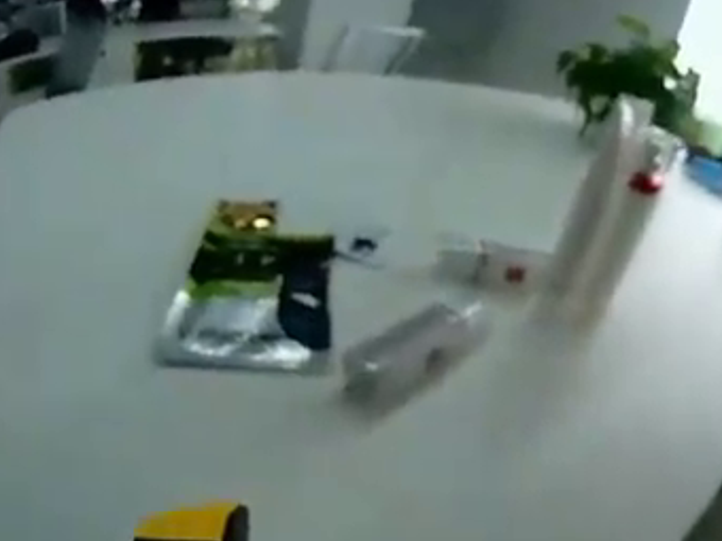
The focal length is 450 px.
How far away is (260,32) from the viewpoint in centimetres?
230.0

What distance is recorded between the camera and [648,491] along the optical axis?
0.674 feet

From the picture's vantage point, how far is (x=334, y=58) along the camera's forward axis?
1195mm

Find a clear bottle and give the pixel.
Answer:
(410, 344)

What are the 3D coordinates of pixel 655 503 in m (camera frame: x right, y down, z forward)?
(0.166, 0.139, 0.197)

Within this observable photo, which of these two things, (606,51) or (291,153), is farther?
(606,51)

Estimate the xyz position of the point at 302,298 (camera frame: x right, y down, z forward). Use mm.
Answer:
(-43, 19, 329)

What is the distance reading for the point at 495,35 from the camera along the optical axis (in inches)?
114.07

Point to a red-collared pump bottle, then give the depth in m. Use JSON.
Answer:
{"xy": [644, 164], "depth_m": 0.291}

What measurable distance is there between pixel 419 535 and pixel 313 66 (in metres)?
2.946

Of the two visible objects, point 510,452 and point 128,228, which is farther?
point 128,228

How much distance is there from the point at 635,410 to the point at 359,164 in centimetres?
44.0

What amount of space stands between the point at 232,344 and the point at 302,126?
493mm

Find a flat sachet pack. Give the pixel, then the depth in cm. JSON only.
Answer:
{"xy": [245, 291], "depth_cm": 32.7}

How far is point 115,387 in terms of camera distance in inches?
9.70

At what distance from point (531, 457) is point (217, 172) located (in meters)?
0.448

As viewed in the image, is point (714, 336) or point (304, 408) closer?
point (304, 408)

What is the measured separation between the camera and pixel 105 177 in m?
0.484

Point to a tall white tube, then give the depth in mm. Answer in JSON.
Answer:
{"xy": [593, 213], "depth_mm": 287}

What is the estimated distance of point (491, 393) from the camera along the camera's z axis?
272mm

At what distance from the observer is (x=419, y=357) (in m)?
0.264
